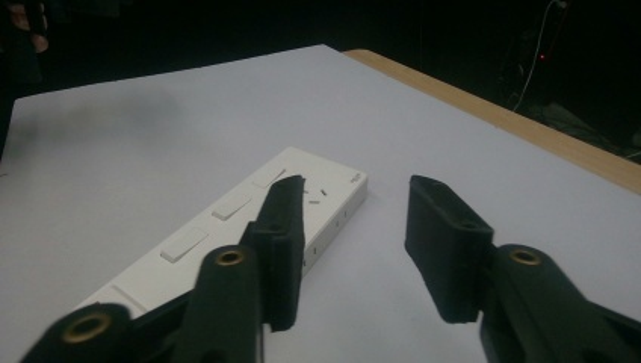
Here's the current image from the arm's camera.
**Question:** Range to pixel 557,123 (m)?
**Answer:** 1.670 metres

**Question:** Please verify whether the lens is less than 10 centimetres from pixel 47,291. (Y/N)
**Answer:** N

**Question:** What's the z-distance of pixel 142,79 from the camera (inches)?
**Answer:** 19.9 inches

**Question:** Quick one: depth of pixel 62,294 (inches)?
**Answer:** 8.5 inches

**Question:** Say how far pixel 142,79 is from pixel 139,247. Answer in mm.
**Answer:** 359 millimetres

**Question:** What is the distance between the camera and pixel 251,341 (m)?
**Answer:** 0.049 metres

